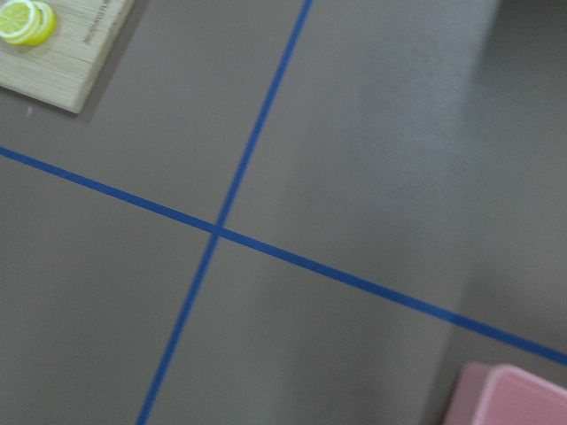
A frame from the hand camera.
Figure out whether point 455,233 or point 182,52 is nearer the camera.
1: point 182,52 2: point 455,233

2

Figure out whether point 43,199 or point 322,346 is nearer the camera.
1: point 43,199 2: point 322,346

2

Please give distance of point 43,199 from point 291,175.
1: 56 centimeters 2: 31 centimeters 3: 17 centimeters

2

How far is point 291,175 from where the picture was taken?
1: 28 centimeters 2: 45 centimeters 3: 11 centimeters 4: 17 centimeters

2

